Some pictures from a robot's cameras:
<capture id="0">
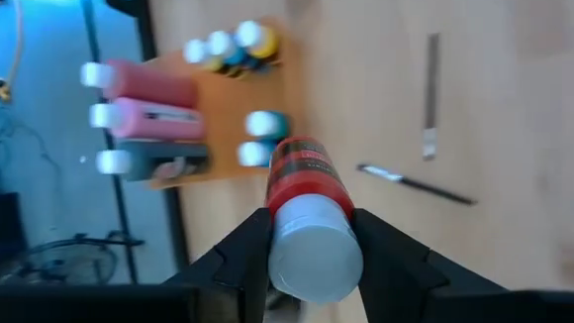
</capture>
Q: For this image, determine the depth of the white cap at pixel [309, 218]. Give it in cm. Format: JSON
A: {"estimate_cm": 8.9}
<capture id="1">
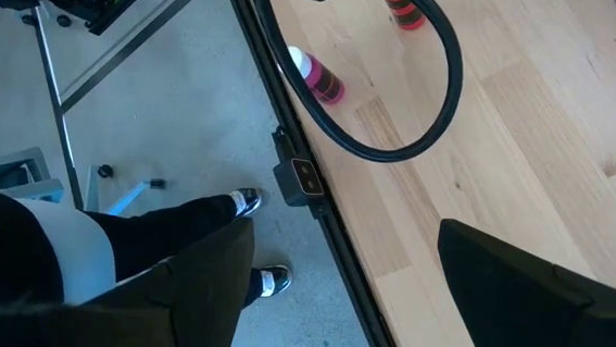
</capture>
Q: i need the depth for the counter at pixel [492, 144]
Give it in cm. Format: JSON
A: {"estimate_cm": 33.5}
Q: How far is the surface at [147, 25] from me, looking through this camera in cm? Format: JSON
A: {"estimate_cm": 184.4}
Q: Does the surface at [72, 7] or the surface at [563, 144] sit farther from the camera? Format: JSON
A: {"estimate": "surface at [72, 7]"}
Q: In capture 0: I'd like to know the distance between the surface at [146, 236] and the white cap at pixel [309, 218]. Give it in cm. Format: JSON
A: {"estimate_cm": 186.7}
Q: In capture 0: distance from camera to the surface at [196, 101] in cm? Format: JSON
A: {"estimate_cm": 50.3}
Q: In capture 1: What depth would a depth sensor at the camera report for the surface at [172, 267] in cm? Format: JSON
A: {"estimate_cm": 7.3}
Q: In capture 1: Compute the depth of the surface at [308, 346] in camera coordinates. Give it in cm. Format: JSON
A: {"estimate_cm": 130.6}
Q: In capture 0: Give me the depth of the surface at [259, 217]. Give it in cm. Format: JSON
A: {"estimate_cm": 9.6}
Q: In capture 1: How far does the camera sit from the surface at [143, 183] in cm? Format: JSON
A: {"estimate_cm": 164.9}
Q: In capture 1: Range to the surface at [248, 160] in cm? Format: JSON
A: {"estimate_cm": 149.1}
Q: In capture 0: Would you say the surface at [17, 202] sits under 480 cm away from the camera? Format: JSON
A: {"estimate": true}
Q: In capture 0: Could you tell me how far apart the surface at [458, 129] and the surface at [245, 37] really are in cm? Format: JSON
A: {"estimate_cm": 25.5}
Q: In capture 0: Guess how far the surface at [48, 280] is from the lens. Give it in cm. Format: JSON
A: {"estimate_cm": 154.0}
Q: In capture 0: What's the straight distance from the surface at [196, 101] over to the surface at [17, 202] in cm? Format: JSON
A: {"estimate_cm": 254.9}
